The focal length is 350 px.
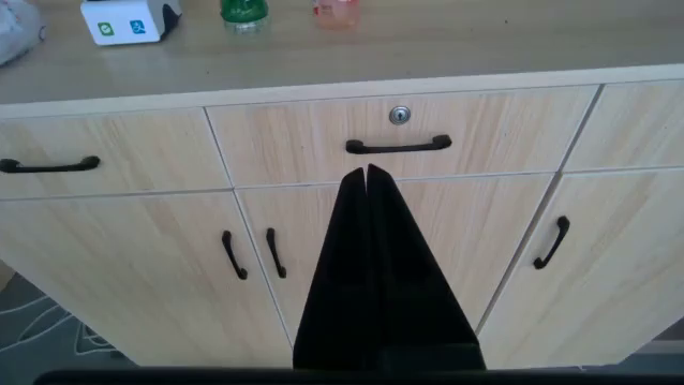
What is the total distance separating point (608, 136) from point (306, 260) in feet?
1.463

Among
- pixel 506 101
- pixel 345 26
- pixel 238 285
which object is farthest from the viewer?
pixel 238 285

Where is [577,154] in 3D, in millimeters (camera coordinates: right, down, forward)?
(280, -45, 413)

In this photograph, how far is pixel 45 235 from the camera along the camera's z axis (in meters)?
0.528

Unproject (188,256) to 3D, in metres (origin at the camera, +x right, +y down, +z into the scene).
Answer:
(-0.254, 0.107, 0.576)

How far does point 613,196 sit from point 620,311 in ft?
1.524

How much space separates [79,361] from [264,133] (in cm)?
124.2

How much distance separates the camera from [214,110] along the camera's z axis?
362 millimetres

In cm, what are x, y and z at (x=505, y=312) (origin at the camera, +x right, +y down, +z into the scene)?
(35.9, 26.4, 76.2)

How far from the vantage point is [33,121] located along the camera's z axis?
36.5 centimetres

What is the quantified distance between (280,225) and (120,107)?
0.248 m

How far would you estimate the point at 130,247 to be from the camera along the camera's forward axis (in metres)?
0.554

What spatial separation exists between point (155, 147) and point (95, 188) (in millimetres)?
126

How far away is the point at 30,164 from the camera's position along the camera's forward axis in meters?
0.416

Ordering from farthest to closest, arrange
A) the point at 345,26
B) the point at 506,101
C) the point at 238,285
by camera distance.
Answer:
1. the point at 238,285
2. the point at 345,26
3. the point at 506,101

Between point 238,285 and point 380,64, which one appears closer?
point 380,64

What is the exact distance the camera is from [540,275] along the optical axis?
2.047ft

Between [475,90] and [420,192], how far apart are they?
0.517 feet

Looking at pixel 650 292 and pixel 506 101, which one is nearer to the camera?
pixel 506 101

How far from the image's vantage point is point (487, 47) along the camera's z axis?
395 mm

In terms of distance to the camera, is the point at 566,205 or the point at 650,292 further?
the point at 650,292

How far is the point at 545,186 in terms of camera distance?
1.487 feet

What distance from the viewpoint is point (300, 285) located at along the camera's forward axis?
65.0 centimetres
